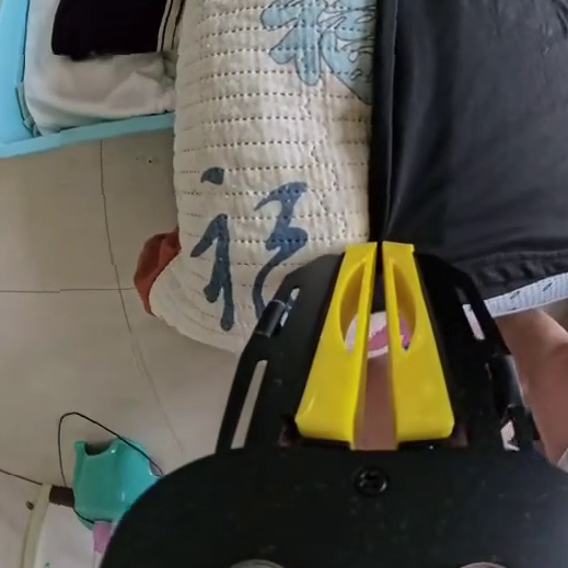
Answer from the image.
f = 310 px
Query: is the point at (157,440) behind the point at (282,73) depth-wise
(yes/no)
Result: yes
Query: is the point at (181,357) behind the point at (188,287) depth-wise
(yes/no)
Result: yes
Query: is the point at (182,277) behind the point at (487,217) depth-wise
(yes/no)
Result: yes
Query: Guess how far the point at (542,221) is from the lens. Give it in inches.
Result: 6.6 in
